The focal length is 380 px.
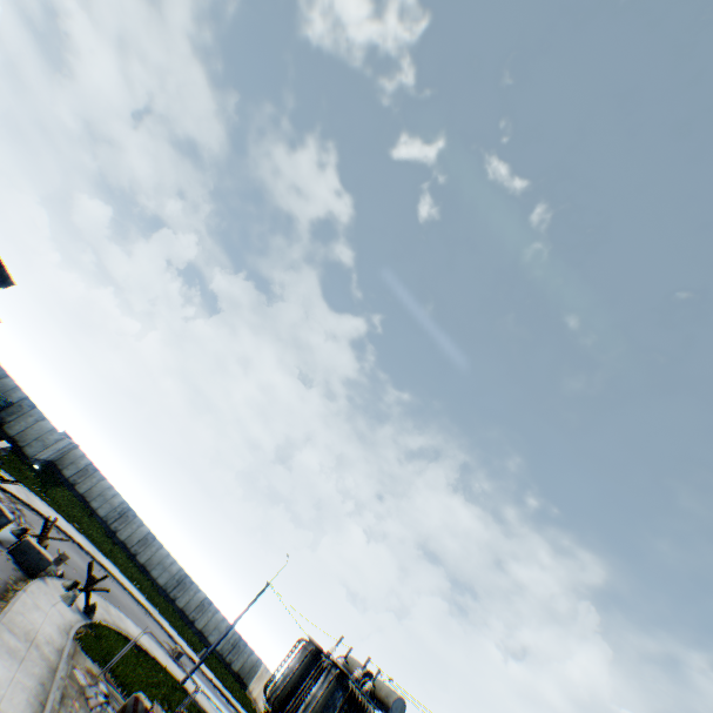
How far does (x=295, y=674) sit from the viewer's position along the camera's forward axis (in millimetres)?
16265

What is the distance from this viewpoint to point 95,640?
18.5 m

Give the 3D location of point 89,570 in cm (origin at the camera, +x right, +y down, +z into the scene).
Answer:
(-1420, 1140, 2021)

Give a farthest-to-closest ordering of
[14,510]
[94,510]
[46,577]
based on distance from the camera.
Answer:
1. [94,510]
2. [14,510]
3. [46,577]

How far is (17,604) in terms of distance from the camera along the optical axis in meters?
14.4

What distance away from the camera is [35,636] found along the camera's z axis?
13.8 metres

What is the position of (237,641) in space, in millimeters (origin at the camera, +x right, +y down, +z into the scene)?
(-15239, 36732, 48560)

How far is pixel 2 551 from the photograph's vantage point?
17.3 m

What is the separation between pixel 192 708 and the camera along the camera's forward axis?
75.2 feet

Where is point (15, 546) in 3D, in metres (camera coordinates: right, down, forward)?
(-16.01, 8.95, 17.86)

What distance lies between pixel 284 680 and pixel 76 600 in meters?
12.3

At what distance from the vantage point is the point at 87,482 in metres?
45.0

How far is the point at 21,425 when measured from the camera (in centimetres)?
3391

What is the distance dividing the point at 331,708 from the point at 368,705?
146 centimetres

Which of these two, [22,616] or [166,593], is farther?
[166,593]

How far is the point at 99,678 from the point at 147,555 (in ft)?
116

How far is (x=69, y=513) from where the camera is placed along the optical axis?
34.4 metres

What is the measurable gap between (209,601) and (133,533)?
13023 millimetres

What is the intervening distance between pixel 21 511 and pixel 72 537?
6.99 m

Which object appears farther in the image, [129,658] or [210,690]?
[210,690]

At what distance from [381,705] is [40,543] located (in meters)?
19.0

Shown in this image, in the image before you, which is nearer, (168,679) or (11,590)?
(11,590)

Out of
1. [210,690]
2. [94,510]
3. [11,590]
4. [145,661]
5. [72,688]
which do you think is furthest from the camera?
[94,510]
